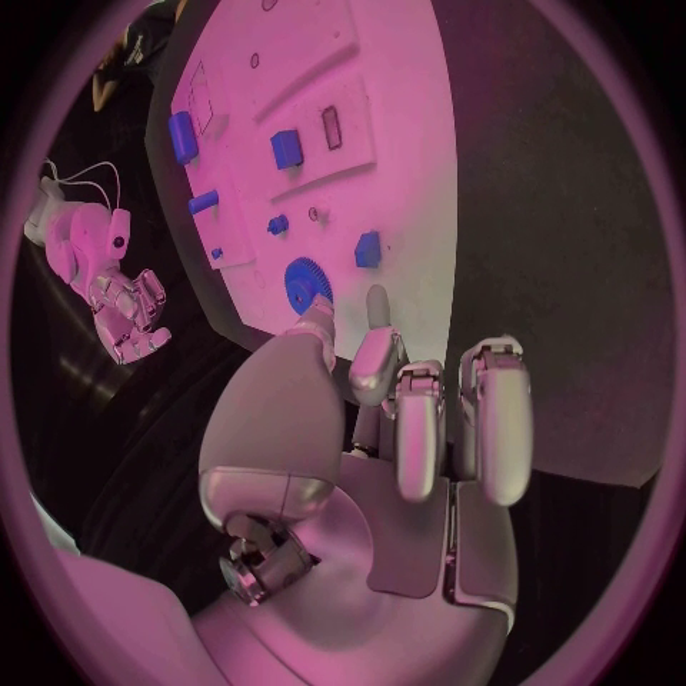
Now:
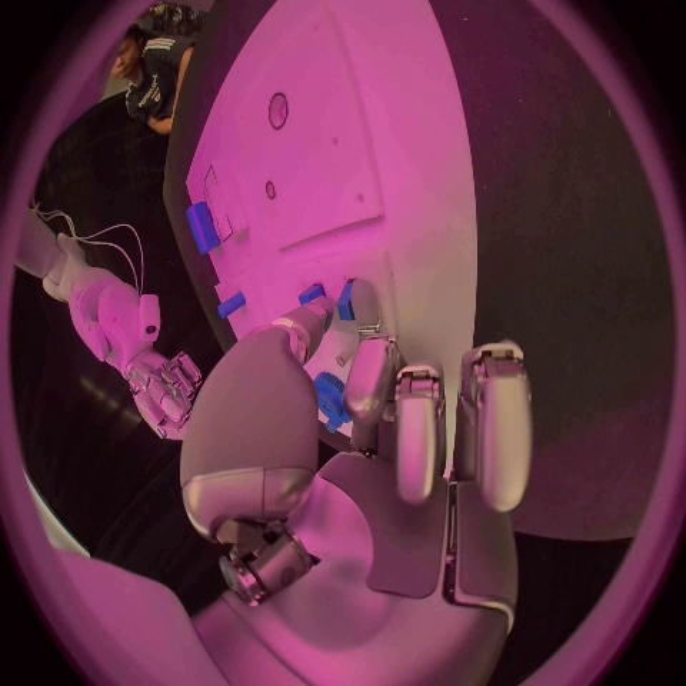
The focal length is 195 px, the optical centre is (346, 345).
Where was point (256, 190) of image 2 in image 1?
[240, 70]
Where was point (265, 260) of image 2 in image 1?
[242, 141]
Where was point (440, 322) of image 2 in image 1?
[424, 141]
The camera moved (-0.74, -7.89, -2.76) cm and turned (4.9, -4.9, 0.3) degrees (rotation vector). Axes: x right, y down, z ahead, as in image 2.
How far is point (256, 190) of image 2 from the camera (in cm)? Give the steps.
Same point in image 1: (240, 70)
Lens distortion: too large to triangulate
Depth by eye ≈ 14.1 cm
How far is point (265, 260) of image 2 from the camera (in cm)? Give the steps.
Same point in image 1: (242, 141)
Lens distortion: too large to triangulate
Depth by eye ≈ 18.6 cm
